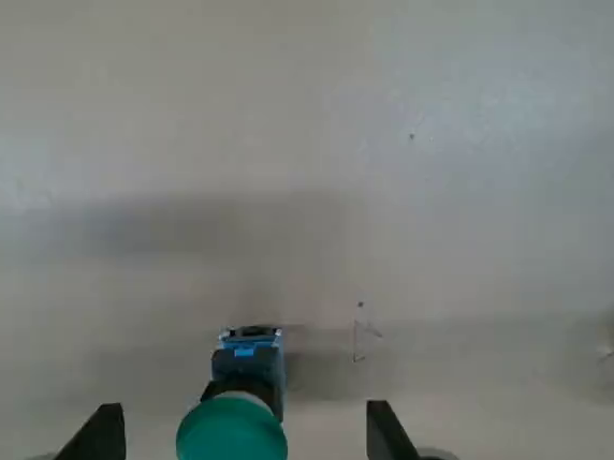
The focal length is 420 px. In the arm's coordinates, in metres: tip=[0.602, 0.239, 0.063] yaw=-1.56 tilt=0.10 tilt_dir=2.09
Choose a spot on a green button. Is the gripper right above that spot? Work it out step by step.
Green button: at (233, 446)
Going straight down, the gripper lands at: (249, 404)
Gap right in the image ~ -0.003 m
Gap up in the image ~ -0.005 m
Image right, in the arm's axes = (cos(yaw), sin(yaw)) = (cos(-1.56), sin(-1.56)) = (0.011, -1.000)
Image up, in the arm's axes = (-sin(yaw), cos(yaw)) = (1.000, 0.011)
Move = gap right * image right + gap up * image up = -0.003 * (0.011, -1.000) + (-0.005) * (1.000, 0.011) = (-0.005, 0.003) m
Goal = tip + move = (0.602, 0.239) + (-0.005, 0.003) = (0.597, 0.242) m
Distance to move = sqrt((-0.005)**2 + 0.003**2) = 0.006 m
Lined up (within 0.02 m)? 0.006 < 0.02, so yes
